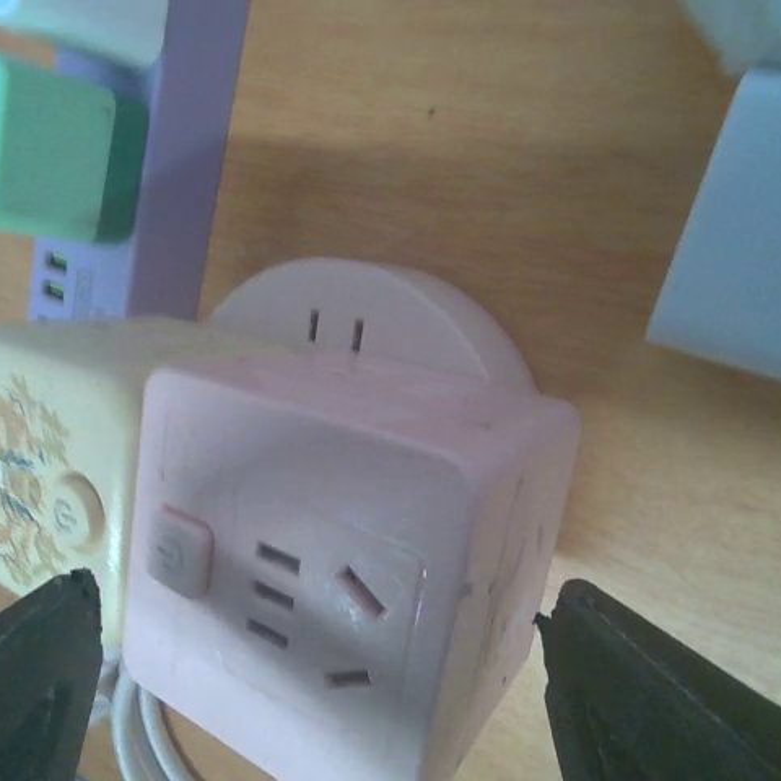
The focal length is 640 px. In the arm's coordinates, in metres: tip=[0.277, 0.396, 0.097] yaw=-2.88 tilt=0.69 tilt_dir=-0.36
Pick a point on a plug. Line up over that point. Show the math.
Plug: at (39, 147)
Spot straight below the gripper: (323, 612)
Offset right in the picture ≈ -0.095 m
Offset up in the picture ≈ 0.087 m
Picture right, in the arm's axes = (cos(yaw), sin(yaw)) = (cos(-2.88), sin(-2.88)) = (-0.966, -0.259)
Picture up, in the arm's axes = (-sin(yaw), cos(yaw)) = (0.259, -0.966)
Move = offset right × picture right + offset up × picture up = -0.095 × (-0.966, -0.259) + 0.087 × (0.259, -0.966) = (0.114, -0.059) m
Target = tip + move = (0.277, 0.396) + (0.114, -0.059) = (0.391, 0.337) m
Distance to move = √(0.114² + (-0.059)²) = 0.128 m
Already lined up (within 0.02 m)? 0.128 ≥ 0.02, so no
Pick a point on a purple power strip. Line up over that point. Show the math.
Purple power strip: at (145, 275)
Spot straight below the gripper: (323, 612)
Offset right in the picture ≈ -0.102 m
Offset up in the picture ≈ 0.059 m
Picture right, in the arm's axes = (cos(yaw), sin(yaw)) = (cos(-2.88), sin(-2.88)) = (-0.966, -0.259)
Picture up, in the arm's axes = (-sin(yaw), cos(yaw)) = (0.259, -0.966)
Move = offset right × picture right + offset up × picture up = -0.102 × (-0.966, -0.259) + 0.059 × (0.259, -0.966) = (0.114, -0.031) m
Target = tip + move = (0.277, 0.396) + (0.114, -0.031) = (0.391, 0.365) m
Distance to move = √(0.114² + (-0.031)²) = 0.118 m
Already lined up (within 0.02 m)? 0.118 ≥ 0.02, so no
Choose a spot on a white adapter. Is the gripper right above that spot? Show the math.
White adapter: at (122, 31)
Spot straight below the gripper: (323, 612)
Offset right in the picture ≈ -0.086 m
Offset up in the picture ≈ 0.119 m
Picture right, in the arm's axes = (cos(yaw), sin(yaw)) = (cos(-2.88), sin(-2.88)) = (-0.966, -0.259)
Picture up, in the arm's axes = (-sin(yaw), cos(yaw)) = (0.259, -0.966)
Move = offset right × picture right + offset up × picture up = -0.086 × (-0.966, -0.259) + 0.119 × (0.259, -0.966) = (0.114, -0.093) m
Target = tip + move = (0.277, 0.396) + (0.114, -0.093) = (0.391, 0.303) m
Distance to move = √(0.114² + (-0.093)²) = 0.147 m
Lined up (within 0.02 m)? 0.147 ≥ 0.02, so no
